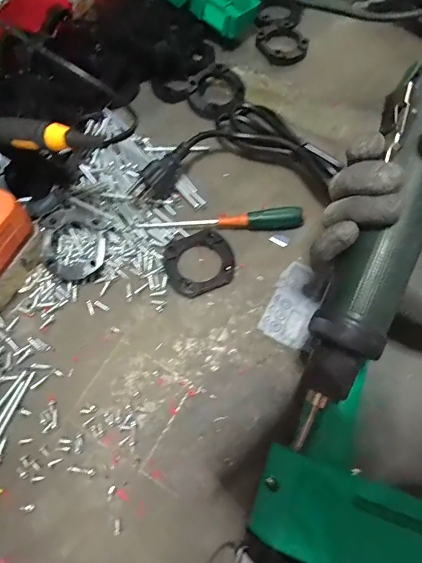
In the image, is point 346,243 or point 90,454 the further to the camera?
point 90,454

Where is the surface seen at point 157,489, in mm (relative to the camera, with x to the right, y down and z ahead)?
(-36, 141, 251)

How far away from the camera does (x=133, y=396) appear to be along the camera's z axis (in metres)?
0.28

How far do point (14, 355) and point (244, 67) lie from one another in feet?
1.20

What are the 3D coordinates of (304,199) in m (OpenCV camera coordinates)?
(0.084, -0.073, 0.333)

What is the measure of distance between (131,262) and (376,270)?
194mm

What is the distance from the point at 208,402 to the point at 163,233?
0.479 ft

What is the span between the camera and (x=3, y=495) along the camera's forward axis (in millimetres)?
251

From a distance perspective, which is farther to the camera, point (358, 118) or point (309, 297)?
point (358, 118)

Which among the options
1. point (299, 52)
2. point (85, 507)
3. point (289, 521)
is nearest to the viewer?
point (289, 521)

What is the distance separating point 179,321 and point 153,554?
0.15 meters

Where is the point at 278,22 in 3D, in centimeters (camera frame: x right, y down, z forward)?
(7.7, -29.7, 42.4)

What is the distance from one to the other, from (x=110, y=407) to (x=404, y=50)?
481 mm

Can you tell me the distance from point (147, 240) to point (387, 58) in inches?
14.03

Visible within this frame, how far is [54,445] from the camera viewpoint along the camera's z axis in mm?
262

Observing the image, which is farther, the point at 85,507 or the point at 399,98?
the point at 85,507

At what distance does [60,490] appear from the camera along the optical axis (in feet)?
0.83

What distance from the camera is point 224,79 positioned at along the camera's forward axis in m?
0.38

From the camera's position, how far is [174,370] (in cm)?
28.4

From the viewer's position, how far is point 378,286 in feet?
0.67

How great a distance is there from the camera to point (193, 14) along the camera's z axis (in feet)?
1.32

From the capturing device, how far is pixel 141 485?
0.25 meters

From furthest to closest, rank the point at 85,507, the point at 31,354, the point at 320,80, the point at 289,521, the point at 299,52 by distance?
the point at 320,80 → the point at 299,52 → the point at 31,354 → the point at 85,507 → the point at 289,521
